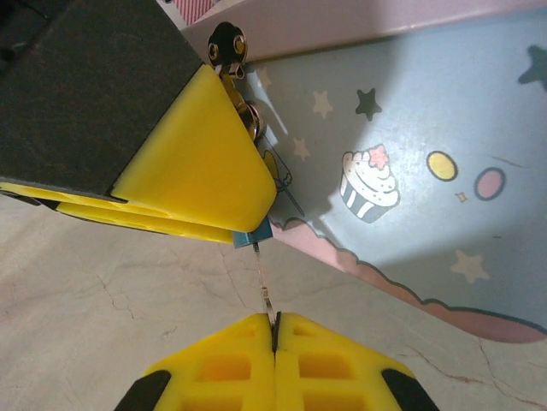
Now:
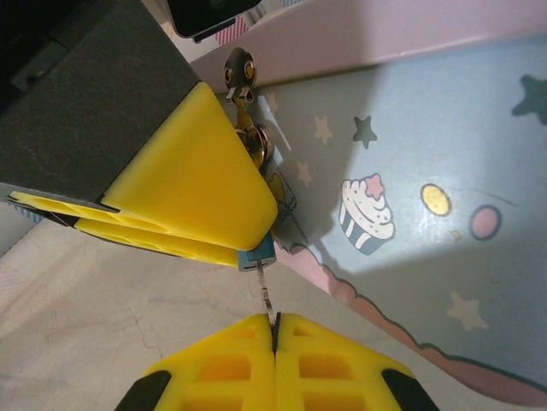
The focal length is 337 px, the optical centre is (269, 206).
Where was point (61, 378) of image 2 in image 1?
[24, 346]
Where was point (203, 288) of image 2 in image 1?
[173, 251]
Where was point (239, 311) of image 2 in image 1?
[210, 269]
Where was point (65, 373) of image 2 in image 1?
[29, 341]
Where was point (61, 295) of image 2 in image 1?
[19, 268]
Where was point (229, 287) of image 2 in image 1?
[199, 248]
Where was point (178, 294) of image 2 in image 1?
[147, 259]
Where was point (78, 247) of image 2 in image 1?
[36, 220]
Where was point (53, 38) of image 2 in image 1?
moved
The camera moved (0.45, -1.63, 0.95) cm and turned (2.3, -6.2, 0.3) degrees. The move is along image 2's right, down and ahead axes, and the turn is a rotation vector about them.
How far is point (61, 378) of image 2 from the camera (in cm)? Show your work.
Same point in image 1: (24, 346)
Lens distortion: small
Without the rotation = (24, 346) rotated by (-2.3, 6.2, -0.3) degrees = (73, 353)
Parallax in y = 353 - 378 = -25 px
Pixels from centre = 353 - 206 = 147 px
Depth = (focal length * move down - pixels from centre * move ahead) / parallax = (337 * (-1.63) - 147 * 0.95) / (-25) = (-549.31 - 139.65) / (-25) = -688.96 / (-25) = 27.6 cm
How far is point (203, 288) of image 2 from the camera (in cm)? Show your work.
Same point in image 1: (173, 251)
Lens distortion: small
Without the rotation = (173, 251) rotated by (-2.3, 6.2, -0.3) degrees = (211, 264)
Parallax in y = 264 - 288 = -24 px
Pixels from centre = 264 - 206 = 58 px
Depth = (focal length * move down - pixels from centre * move ahead) / parallax = (337 * (-1.63) - 58 * 0.95) / (-24) = (-549.31 - 55.1) / (-24) = -604.41 / (-24) = 25.2 cm
